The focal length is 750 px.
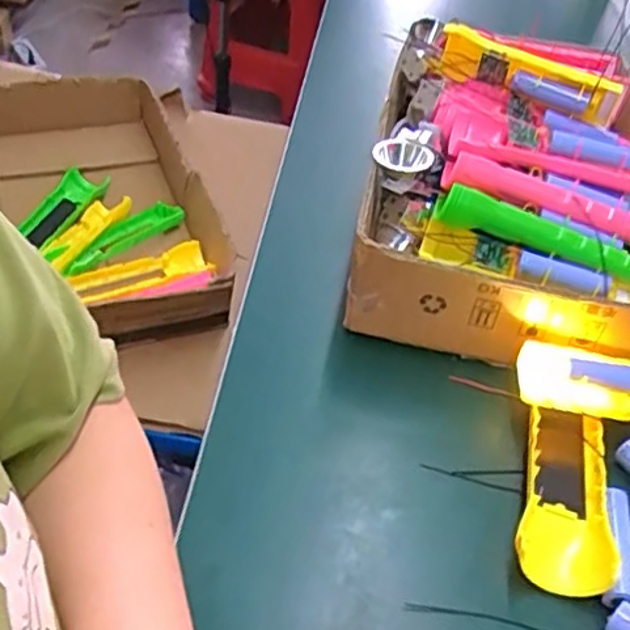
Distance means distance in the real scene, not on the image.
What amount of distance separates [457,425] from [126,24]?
257.7cm

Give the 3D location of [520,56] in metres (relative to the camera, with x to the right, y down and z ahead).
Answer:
(0.170, -0.213, 0.620)

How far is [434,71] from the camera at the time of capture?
67.0 centimetres

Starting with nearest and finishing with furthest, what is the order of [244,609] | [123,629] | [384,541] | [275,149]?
1. [123,629]
2. [244,609]
3. [384,541]
4. [275,149]

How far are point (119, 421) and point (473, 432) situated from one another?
228 millimetres

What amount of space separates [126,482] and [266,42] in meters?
2.050

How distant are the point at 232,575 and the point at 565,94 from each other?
461 millimetres

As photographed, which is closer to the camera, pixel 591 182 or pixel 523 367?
pixel 523 367

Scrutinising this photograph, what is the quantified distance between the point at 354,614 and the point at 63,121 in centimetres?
86.2

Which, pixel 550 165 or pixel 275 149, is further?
pixel 275 149

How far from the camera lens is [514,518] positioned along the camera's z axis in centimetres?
42.3

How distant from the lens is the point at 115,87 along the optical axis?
0.995 m

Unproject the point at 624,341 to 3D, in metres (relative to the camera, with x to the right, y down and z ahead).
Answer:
(0.193, 0.016, 0.471)

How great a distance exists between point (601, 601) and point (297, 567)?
0.514ft

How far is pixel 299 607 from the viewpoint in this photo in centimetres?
37.3

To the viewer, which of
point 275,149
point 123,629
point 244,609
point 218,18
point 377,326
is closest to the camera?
point 123,629

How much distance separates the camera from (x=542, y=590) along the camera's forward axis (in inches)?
15.48

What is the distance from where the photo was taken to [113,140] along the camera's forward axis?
101.0cm

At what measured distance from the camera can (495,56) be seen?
631 mm

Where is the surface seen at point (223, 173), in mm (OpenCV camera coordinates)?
(-130, -201, 1064)

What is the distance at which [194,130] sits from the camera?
1.072 metres

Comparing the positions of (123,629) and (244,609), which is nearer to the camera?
(123,629)

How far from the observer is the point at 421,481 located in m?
0.444
